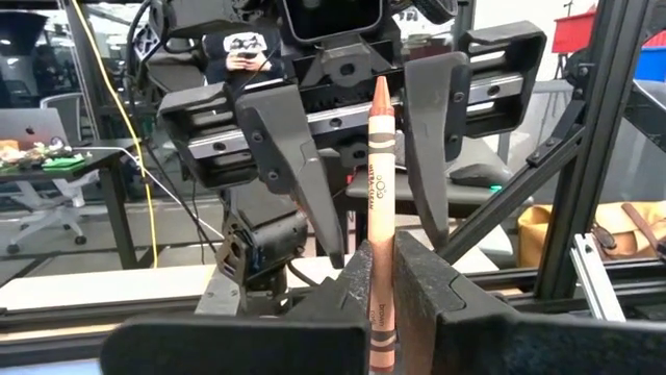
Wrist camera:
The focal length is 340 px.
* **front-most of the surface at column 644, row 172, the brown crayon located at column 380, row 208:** The brown crayon located at column 380, row 208.
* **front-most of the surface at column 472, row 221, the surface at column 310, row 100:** The surface at column 310, row 100.
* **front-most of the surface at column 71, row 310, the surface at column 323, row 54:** The surface at column 323, row 54.
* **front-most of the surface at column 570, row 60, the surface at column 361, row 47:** The surface at column 361, row 47.
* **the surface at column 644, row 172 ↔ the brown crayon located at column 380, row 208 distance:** 1.388m.
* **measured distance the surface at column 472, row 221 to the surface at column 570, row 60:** 0.198m.
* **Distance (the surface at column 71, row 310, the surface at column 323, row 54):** 0.461m.
